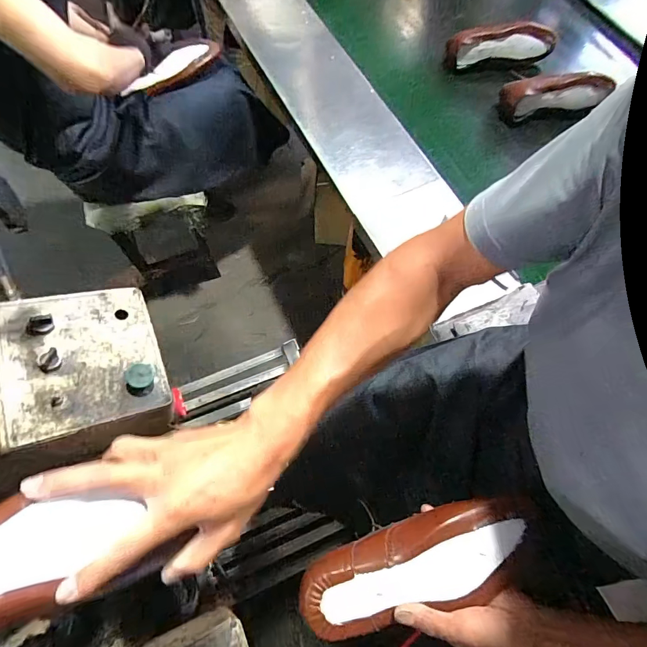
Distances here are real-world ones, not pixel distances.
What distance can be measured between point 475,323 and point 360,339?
42.9 centimetres

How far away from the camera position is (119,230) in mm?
1128

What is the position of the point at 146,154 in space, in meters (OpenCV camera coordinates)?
(-0.473, -0.450, 1.042)

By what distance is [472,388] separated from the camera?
57.8cm

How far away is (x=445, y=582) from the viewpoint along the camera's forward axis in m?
0.415

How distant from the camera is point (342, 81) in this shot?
3.332 ft

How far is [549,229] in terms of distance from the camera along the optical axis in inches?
11.94

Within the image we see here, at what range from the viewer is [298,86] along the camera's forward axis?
98.0cm

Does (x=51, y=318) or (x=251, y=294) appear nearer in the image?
(x=51, y=318)

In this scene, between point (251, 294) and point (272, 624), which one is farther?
point (251, 294)

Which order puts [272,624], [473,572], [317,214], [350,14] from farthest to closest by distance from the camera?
[317,214], [350,14], [272,624], [473,572]

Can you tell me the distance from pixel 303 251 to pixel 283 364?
61.3cm

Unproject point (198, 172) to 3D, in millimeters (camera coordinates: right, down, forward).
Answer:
(-366, -444, 1147)

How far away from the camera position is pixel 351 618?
1.339 ft

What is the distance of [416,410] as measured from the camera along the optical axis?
0.589 metres

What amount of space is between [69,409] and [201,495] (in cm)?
38.3

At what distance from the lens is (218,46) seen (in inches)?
39.77

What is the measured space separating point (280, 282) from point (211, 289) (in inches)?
10.73

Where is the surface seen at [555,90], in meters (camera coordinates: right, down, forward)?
(0.560, -0.562, 0.943)

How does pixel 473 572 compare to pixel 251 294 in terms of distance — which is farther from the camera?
pixel 251 294

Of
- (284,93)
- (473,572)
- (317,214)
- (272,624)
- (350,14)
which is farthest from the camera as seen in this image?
(317,214)

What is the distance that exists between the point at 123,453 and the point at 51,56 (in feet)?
2.411

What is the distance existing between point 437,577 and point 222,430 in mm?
283
